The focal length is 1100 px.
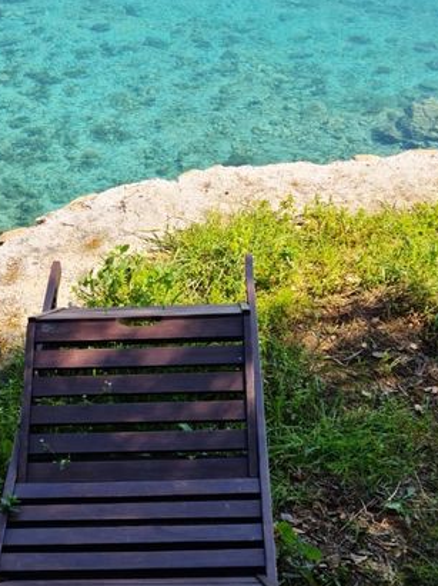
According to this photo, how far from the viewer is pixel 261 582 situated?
2950 millimetres

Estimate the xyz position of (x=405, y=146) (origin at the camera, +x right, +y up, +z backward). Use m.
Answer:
(1.50, 1.17, -8.92)

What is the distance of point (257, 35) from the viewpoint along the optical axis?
419 inches

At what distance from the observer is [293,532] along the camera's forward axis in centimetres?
393

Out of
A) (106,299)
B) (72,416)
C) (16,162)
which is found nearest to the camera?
(72,416)

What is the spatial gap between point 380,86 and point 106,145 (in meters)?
2.56

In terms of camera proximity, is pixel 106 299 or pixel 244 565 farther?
pixel 106 299

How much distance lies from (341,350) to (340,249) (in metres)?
0.85

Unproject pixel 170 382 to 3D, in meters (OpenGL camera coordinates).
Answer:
(-0.18, -0.33, -4.03)

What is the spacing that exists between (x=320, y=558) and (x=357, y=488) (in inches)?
19.3

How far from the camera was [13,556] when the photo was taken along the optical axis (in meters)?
3.25

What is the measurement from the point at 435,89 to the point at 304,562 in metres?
6.69

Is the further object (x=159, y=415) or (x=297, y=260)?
(x=297, y=260)

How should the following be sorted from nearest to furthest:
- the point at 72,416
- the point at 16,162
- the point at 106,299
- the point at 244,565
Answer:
1. the point at 244,565
2. the point at 72,416
3. the point at 106,299
4. the point at 16,162

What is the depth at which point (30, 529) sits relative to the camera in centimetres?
338

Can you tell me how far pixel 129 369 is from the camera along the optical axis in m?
4.26

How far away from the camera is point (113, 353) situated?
159 inches

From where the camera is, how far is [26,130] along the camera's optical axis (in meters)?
9.11

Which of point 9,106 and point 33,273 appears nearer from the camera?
point 33,273

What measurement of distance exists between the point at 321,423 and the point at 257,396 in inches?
29.5

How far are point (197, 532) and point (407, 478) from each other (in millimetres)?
1237

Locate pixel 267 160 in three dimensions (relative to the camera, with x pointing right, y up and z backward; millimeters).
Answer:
(384, 1053, -8804)

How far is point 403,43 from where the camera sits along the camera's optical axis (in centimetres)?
1049
